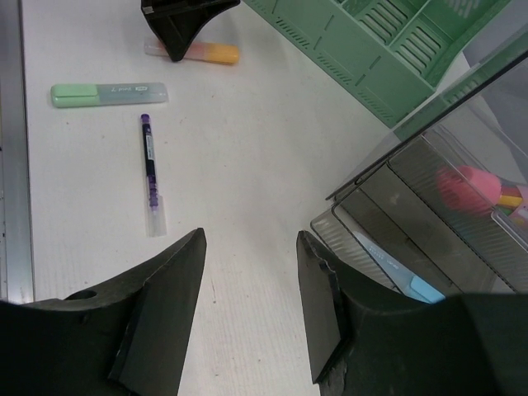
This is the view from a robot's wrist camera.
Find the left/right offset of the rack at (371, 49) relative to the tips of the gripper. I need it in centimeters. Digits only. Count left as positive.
-14.2
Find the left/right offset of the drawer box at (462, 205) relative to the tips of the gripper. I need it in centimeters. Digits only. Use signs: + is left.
-18.1
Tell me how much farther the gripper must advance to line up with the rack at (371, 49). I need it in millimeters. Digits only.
333
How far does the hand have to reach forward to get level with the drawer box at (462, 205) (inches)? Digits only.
3.8
